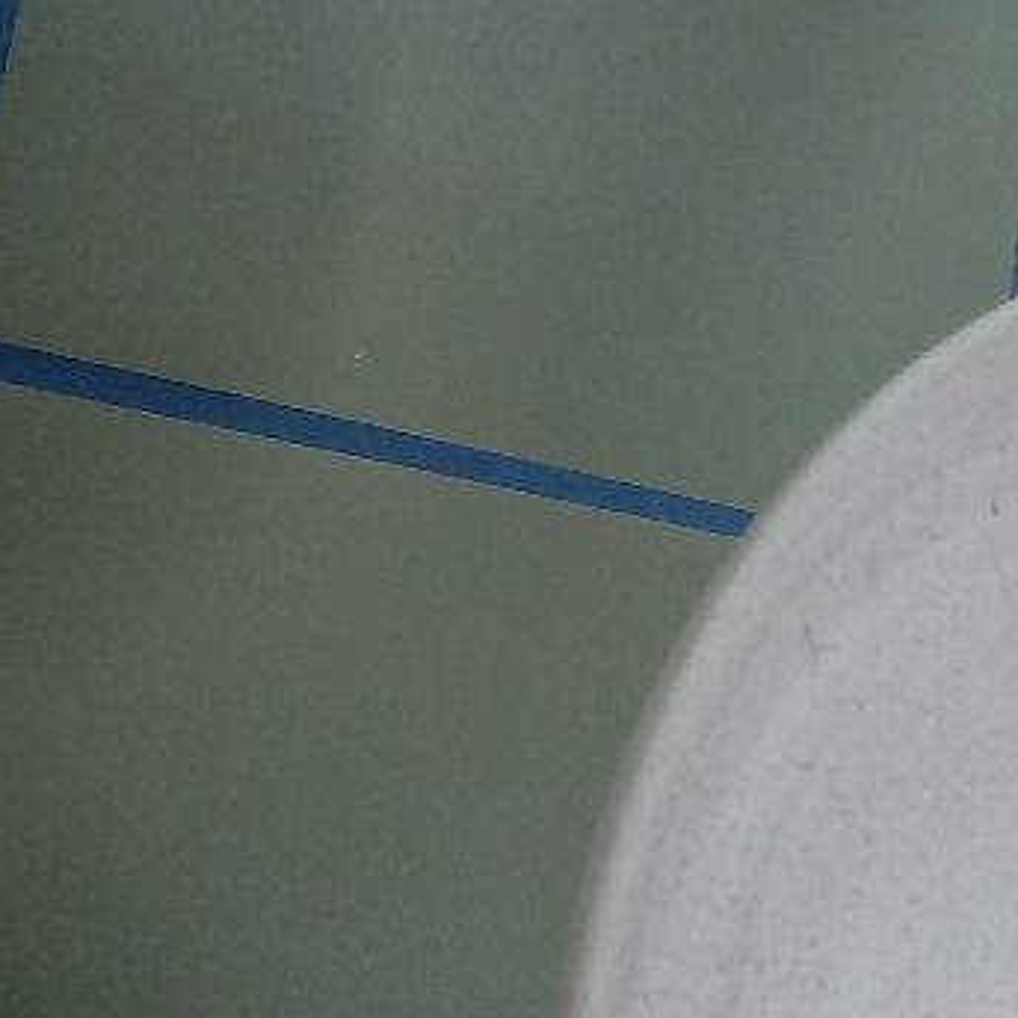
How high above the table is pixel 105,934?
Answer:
about 0.0 inches
